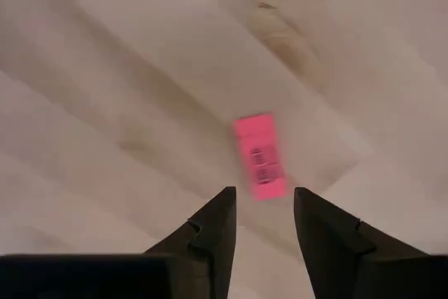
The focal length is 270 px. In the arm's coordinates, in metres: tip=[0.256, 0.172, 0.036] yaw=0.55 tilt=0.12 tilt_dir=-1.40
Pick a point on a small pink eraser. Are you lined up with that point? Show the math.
Small pink eraser: pixel (255, 127)
Where the gripper would land: (265, 149)
Offset right in the image ≈ -0.005 m
Offset up in the image ≈ 0.013 m
Image right, in the arm's axes = (cos(yaw), sin(yaw)) = (cos(0.55), sin(0.55)) = (0.853, 0.523)
Image up, in the arm's axes = (-sin(yaw), cos(yaw)) = (-0.523, 0.853)
Move = offset right * image right + offset up * image up = -0.005 * (0.853, 0.523) + 0.013 * (-0.523, 0.853) = (-0.011, 0.008) m
Target = tip + move = (0.256, 0.172) + (-0.011, 0.008) = (0.245, 0.180) m
Distance to move = sqrt((-0.011)^2 + 0.008^2) = 0.014 m
Lined up (within 0.02 m)? 0.014 < 0.02, so yes
